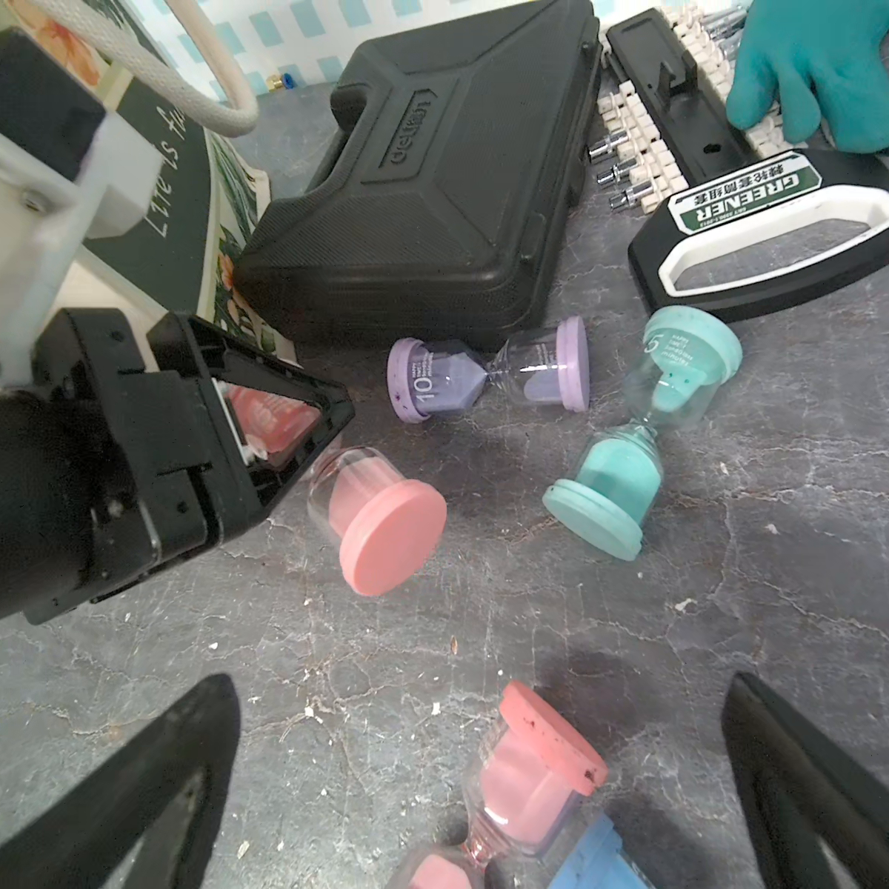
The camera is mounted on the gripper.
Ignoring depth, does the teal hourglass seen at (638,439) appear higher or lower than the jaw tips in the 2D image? The teal hourglass seen at (638,439) is higher in the 2D image.
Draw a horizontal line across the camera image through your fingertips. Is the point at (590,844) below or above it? In the camera image, the point at (590,844) is below the fingertips.
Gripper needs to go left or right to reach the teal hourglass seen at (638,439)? Should be right.
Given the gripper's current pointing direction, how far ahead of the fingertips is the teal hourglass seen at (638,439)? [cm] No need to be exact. Approximately 13 cm.
